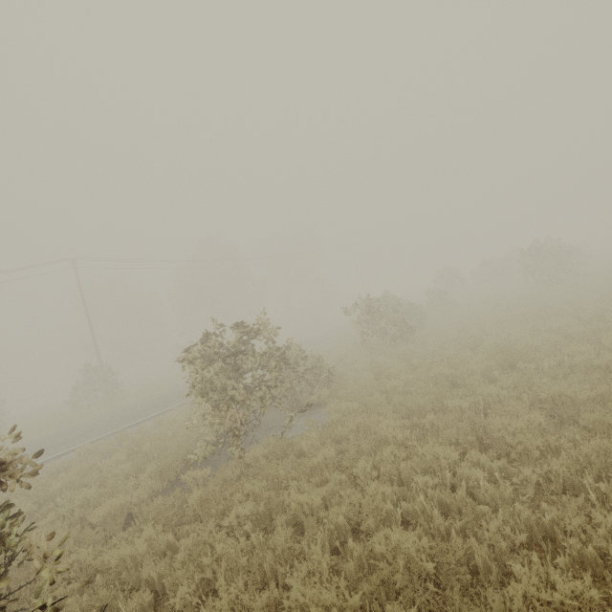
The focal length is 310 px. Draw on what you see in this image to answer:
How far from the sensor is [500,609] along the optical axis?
2.66 metres

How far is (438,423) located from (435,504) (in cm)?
210

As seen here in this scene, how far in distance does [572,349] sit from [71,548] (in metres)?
12.1

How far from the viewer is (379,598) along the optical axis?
3197mm

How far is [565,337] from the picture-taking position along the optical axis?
9844 millimetres

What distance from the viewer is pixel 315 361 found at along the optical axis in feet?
37.4

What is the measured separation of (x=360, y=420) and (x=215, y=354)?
436 centimetres

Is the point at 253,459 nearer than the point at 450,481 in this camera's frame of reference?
No

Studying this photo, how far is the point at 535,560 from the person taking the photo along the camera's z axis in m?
3.12

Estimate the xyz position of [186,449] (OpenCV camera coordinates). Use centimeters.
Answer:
(-361, 436, 927)

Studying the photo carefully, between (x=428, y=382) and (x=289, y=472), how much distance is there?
16.8ft

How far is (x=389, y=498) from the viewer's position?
15.5 ft

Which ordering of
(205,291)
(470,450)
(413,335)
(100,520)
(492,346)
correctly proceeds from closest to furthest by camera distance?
1. (470,450)
2. (100,520)
3. (492,346)
4. (413,335)
5. (205,291)

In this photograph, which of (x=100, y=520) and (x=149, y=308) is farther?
(x=149, y=308)

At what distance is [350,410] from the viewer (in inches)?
334

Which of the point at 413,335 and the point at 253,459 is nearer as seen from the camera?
the point at 253,459

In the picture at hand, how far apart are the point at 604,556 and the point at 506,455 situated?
2.11 metres

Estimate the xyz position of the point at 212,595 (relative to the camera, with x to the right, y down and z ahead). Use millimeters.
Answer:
(-1278, 3966, 4195)

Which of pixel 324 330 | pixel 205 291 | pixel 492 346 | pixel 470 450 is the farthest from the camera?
pixel 205 291

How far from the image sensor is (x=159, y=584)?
446 centimetres
